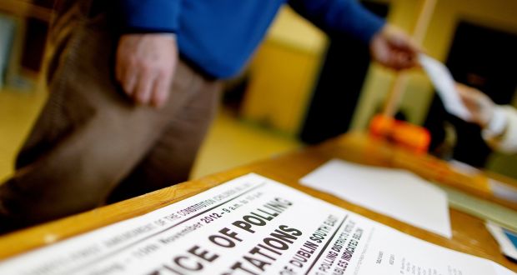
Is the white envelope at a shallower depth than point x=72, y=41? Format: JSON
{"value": false}
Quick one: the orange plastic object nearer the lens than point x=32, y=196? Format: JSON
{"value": false}
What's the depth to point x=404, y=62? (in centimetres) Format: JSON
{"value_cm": 107.4}
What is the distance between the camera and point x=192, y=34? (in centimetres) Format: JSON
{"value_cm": 76.6}
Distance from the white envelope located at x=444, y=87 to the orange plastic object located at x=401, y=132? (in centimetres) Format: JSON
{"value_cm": 50.1}
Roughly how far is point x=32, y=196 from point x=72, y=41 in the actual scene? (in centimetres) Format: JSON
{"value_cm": 22.0}
